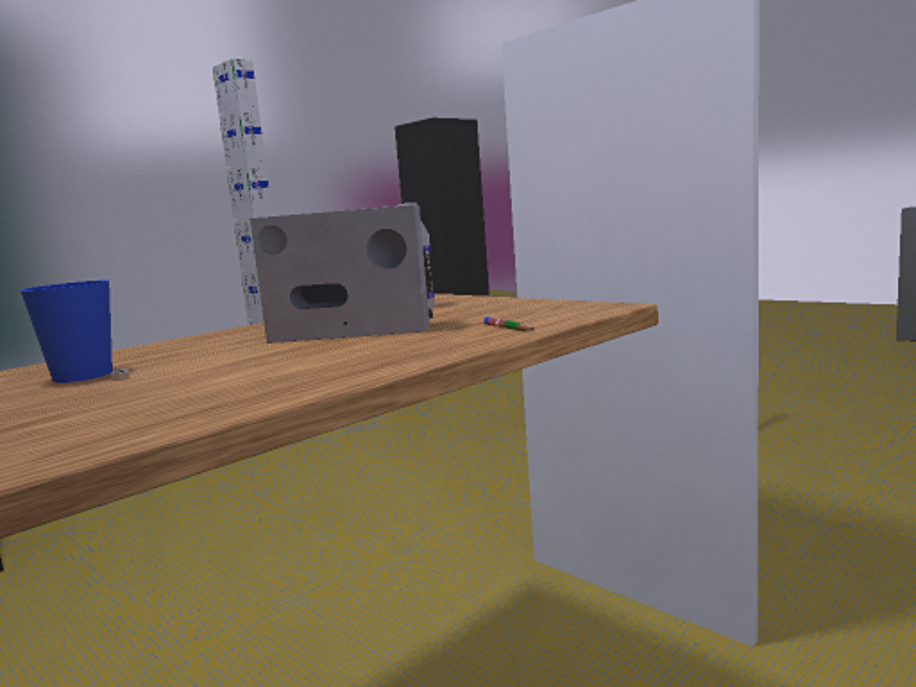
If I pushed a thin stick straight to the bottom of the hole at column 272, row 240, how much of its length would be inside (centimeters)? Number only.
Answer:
1.0
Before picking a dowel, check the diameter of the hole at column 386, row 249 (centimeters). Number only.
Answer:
5.1
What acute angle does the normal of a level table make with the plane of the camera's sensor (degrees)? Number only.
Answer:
11
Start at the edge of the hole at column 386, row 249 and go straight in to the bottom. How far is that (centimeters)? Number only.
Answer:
2.5
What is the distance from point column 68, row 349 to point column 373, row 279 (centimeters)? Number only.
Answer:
35.0
